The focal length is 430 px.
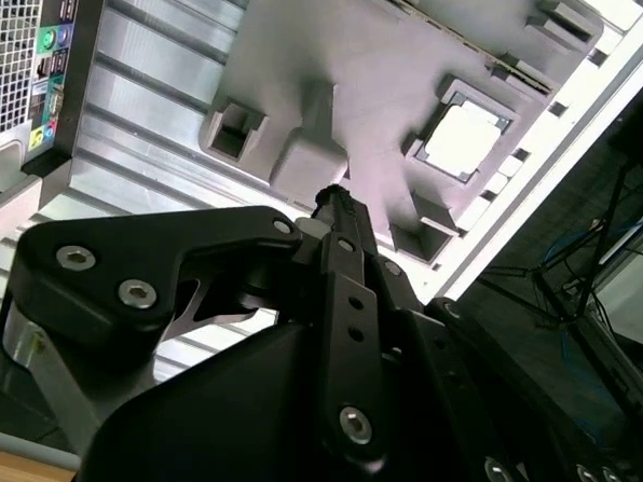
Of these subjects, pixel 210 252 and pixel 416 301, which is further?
pixel 416 301

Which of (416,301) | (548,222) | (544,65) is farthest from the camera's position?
(548,222)

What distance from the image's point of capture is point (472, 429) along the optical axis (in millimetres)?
75

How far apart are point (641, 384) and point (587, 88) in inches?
35.33

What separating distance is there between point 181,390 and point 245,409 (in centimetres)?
1.0

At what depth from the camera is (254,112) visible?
31.2 centimetres

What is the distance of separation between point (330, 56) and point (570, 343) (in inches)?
64.53

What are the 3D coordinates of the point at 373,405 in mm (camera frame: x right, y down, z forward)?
(9, 28, 71)

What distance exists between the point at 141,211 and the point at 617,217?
1.398 meters

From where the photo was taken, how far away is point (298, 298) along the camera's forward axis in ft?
0.375

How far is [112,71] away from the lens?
0.308m

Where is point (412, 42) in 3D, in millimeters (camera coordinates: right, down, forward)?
(62, -135, 290)

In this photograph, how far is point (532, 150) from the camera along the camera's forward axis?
33.4 centimetres

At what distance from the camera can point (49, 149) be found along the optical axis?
12.40 inches

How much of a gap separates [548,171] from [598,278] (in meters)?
1.146

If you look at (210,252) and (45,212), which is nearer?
(210,252)

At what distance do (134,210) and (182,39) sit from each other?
5.94 inches

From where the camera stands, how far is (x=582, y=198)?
1.280 m

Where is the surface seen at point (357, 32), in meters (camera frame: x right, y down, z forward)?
(0.024, -0.140, 0.287)

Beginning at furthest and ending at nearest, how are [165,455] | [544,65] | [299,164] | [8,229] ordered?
[544,65] → [8,229] → [299,164] → [165,455]

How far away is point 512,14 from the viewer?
0.281 metres

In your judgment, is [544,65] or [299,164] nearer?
[299,164]

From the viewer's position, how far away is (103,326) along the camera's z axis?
0.069 metres
